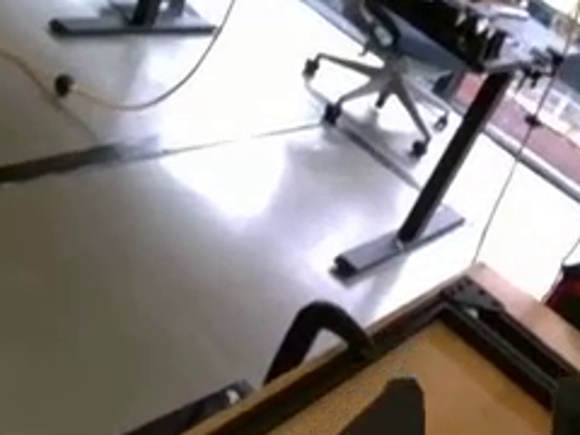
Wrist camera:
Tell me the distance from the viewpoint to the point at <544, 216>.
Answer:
10.1 feet
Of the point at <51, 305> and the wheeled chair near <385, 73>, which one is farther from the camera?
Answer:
the wheeled chair near <385, 73>
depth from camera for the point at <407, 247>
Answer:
8.3 feet
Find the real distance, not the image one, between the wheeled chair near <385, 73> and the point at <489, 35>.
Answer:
4.1 feet
